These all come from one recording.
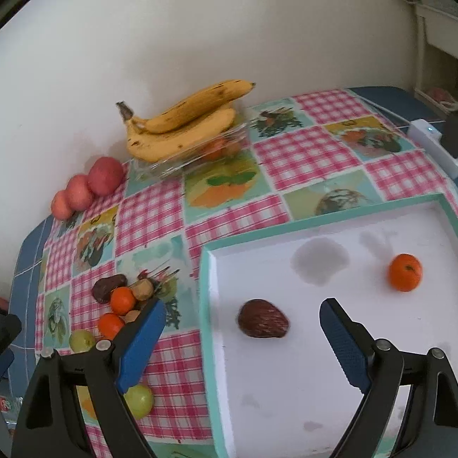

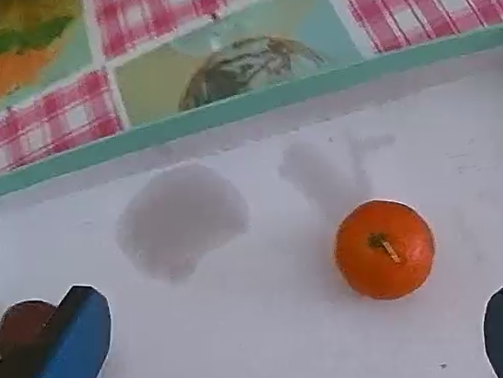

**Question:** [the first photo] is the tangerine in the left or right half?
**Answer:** Right

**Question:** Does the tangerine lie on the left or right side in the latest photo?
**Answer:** Right

